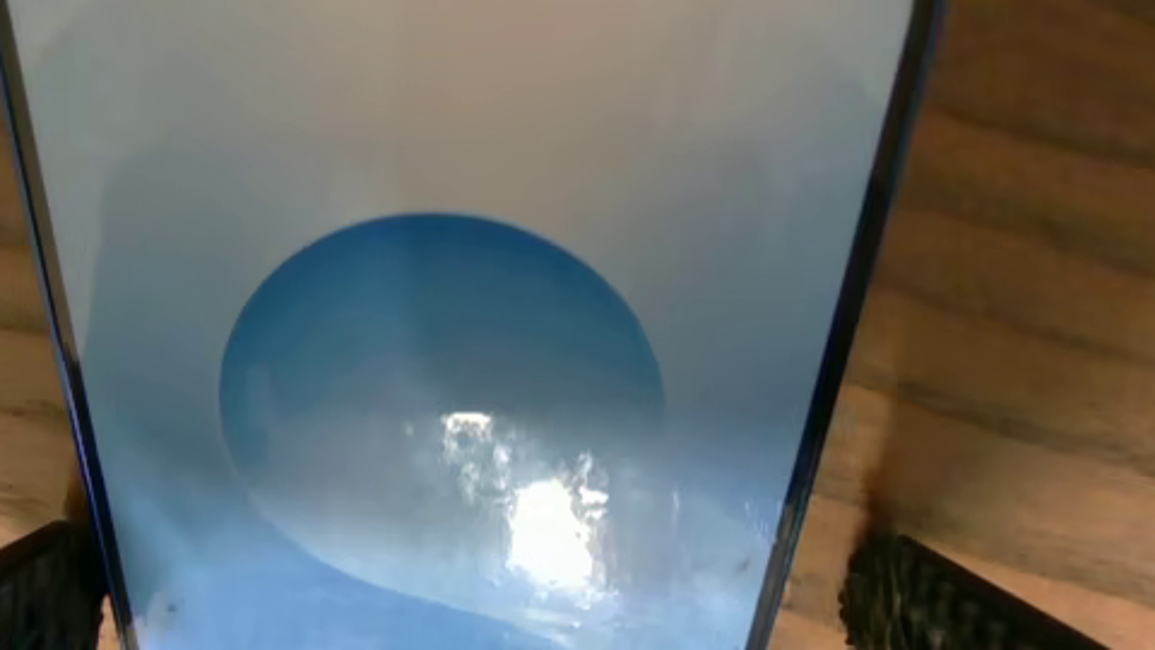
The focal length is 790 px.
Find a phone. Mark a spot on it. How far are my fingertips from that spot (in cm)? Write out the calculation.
Where the fingertips would meet: at (472, 571), depth ≈ 9.5 cm
Phone: at (460, 114), depth ≈ 6.8 cm
Ahead = object depth − fingertip depth = 6.8 − 9.5 = -2.7 cm
Right of the fingertips ≈ -0.1 cm
Down from the fingertips ≈ -4.9 cm
Straight-line distance = √(ahead² + right² + down²) = √((-2.7)² + (-0.1)² + (-4.9)²) = 5.6 cm
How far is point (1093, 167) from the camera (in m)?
0.07
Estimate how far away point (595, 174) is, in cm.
7.0
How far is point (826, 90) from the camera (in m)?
0.07
